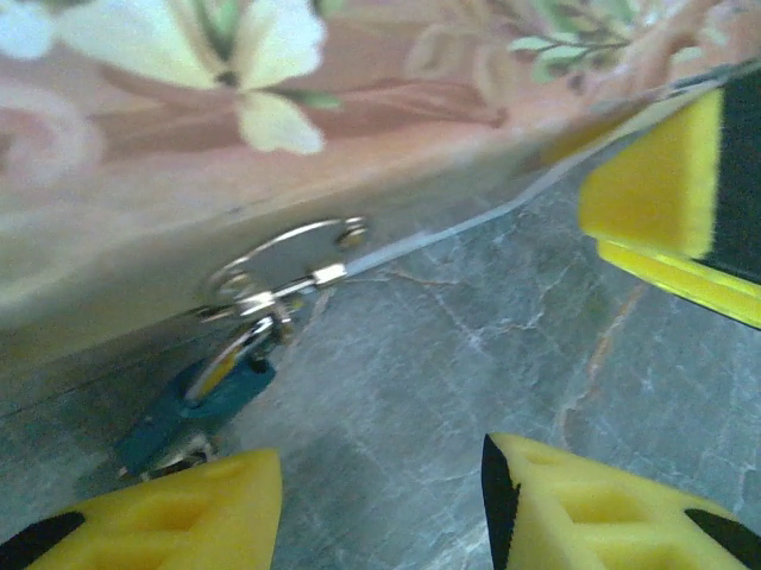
Q: to point at the padlock at (197,409) how must the gripper move in left right and up down
(Unit: inches)
A: left 1.5 in / up 0.3 in
Q: Looking at the gripper, is the pink box at (178,178) off to its left or its right?
A: left
